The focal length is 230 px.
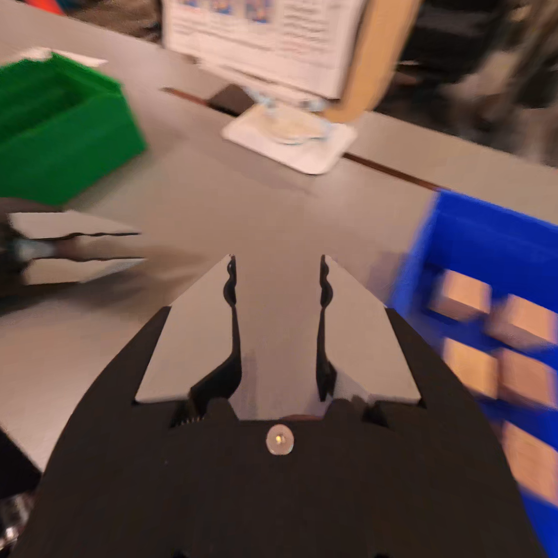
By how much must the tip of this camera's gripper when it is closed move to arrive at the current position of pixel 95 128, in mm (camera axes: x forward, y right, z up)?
(208, -283, 217)

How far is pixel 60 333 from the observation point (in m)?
0.285

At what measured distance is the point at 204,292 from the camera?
0.100 metres

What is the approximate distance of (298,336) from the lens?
0.284 meters

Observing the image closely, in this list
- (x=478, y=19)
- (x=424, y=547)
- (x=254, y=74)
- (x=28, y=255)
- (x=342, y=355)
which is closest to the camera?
(x=424, y=547)

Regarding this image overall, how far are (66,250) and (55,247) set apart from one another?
1.3 centimetres

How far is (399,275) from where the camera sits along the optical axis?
32.4 cm

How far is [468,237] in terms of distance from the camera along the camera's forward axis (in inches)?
11.00

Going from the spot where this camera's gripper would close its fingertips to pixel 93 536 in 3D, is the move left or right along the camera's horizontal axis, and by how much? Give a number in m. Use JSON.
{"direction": "left", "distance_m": 0.030}

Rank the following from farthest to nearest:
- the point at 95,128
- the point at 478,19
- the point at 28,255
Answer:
1. the point at 478,19
2. the point at 95,128
3. the point at 28,255

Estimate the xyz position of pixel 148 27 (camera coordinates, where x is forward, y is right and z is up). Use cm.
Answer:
(263.9, -147.3, 283.6)

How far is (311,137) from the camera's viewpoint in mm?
456

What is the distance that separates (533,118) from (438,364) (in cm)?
294.5

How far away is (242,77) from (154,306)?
1.084ft

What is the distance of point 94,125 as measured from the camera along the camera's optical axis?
359mm

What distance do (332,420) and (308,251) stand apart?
0.297 metres

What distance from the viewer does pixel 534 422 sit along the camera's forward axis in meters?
0.240

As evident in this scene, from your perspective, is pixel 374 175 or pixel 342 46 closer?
pixel 342 46

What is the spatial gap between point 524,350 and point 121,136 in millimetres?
656

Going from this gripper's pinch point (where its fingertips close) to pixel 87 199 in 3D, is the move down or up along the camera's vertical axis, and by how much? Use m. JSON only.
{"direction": "up", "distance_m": 0.117}

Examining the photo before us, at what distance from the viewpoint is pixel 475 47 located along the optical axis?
125.4cm

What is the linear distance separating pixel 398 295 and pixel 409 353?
16.0 cm

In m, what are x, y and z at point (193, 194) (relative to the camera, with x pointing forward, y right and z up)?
(0.394, -0.143, 0.142)

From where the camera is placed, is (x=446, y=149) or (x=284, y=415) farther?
(x=446, y=149)

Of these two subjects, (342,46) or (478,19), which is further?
(478,19)

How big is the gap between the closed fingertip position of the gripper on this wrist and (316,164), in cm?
34.1

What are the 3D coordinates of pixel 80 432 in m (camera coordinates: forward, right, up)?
(0.054, -0.046, -0.035)
